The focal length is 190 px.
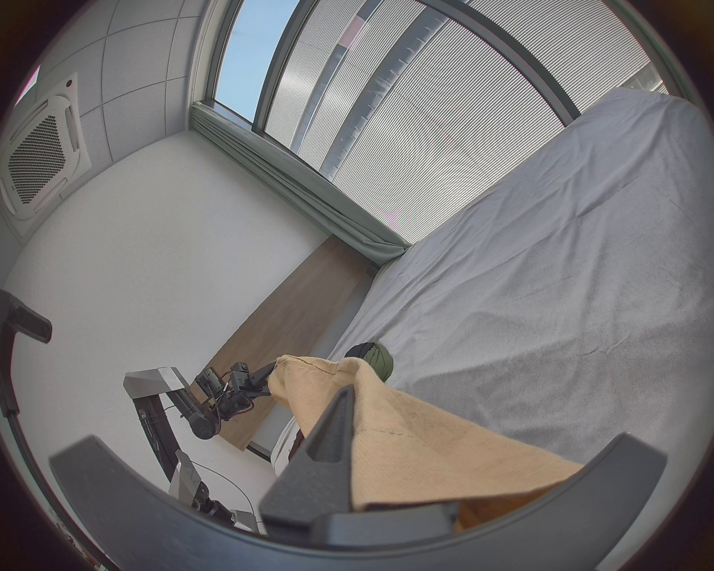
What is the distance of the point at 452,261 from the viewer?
663mm

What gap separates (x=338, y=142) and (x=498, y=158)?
100.5cm

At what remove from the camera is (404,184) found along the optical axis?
1.131m

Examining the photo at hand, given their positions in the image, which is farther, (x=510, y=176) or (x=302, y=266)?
(x=302, y=266)

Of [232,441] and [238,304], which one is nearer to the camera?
[232,441]

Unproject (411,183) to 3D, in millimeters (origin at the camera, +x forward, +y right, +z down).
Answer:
(1108, 347, -646)

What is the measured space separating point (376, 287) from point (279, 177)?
1.093 metres

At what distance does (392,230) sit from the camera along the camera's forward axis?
134.6 cm

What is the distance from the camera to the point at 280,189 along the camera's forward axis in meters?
1.350

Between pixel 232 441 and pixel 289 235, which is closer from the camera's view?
pixel 232 441

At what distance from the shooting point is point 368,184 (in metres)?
1.229

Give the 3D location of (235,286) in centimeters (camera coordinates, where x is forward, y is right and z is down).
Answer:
(102.6, -71.2, 0.3)

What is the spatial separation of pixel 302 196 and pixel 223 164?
877 mm

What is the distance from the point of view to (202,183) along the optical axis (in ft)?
3.778

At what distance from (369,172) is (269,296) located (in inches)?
40.15

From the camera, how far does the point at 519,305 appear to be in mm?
303

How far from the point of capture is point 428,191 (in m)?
1.090

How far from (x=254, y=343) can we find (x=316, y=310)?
415 millimetres

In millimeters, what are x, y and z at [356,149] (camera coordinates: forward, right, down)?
(1105, 1, -892)

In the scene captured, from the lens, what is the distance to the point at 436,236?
100.4cm

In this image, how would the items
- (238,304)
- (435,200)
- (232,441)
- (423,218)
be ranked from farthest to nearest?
1. (423,218)
2. (435,200)
3. (238,304)
4. (232,441)

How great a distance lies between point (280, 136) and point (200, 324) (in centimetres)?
147.8

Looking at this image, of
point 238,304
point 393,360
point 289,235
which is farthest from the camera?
point 289,235
